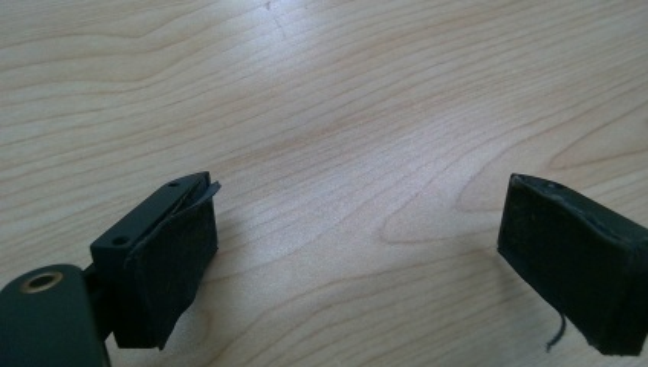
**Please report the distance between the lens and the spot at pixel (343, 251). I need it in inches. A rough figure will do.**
around 4in

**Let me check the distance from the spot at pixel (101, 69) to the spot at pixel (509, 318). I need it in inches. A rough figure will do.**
around 7in

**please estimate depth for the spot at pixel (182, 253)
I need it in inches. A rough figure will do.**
around 3in

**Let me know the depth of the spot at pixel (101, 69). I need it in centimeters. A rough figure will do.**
around 13cm

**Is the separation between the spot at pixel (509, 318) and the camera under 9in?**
yes

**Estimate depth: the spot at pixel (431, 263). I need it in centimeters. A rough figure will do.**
around 10cm

